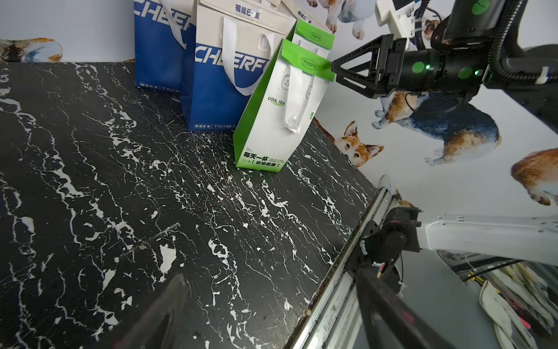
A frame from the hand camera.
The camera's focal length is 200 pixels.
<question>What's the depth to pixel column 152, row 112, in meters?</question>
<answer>0.456 meters.</answer>
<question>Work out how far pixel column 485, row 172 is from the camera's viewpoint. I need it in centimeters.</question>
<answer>53.9 centimeters.</answer>
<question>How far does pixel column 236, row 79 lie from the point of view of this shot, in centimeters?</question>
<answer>42.6 centimeters.</answer>
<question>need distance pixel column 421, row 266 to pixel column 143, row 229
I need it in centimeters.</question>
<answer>71.3 centimeters.</answer>
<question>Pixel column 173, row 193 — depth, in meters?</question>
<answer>0.374 meters.</answer>
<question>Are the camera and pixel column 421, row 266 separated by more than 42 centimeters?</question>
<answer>Yep.</answer>
